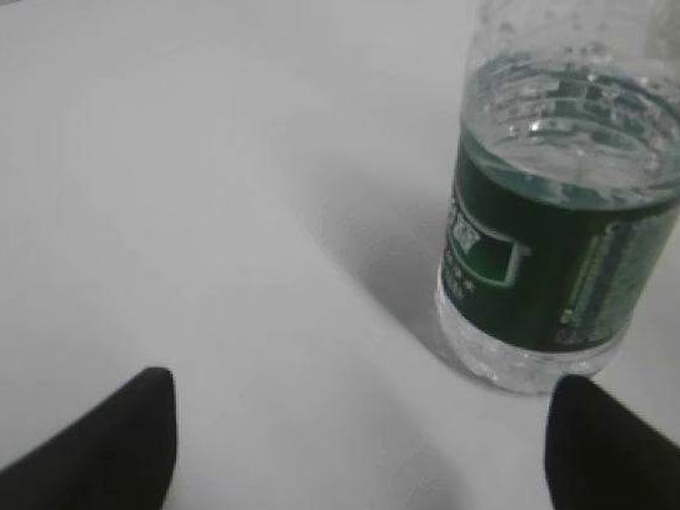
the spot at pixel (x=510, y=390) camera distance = 0.185 m
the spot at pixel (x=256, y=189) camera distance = 0.255 m
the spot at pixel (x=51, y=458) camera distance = 0.086 m
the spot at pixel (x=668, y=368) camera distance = 0.191 m
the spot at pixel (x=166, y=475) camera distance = 0.117 m
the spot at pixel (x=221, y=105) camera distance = 0.300 m
